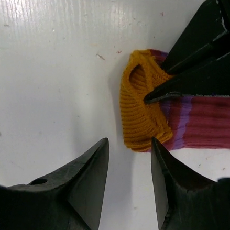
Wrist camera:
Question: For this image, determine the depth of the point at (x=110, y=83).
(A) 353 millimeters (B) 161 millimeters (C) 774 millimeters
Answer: B

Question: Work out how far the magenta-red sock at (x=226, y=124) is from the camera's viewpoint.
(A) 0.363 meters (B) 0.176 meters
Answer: B

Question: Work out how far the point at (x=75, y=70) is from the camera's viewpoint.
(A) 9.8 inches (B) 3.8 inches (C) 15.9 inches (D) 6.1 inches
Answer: D

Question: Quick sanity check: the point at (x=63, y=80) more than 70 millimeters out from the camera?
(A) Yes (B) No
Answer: A

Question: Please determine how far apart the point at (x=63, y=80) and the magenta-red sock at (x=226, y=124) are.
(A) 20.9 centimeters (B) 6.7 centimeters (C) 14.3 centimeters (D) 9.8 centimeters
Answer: C

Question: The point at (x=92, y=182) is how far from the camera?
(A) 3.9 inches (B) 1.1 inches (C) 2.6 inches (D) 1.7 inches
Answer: A

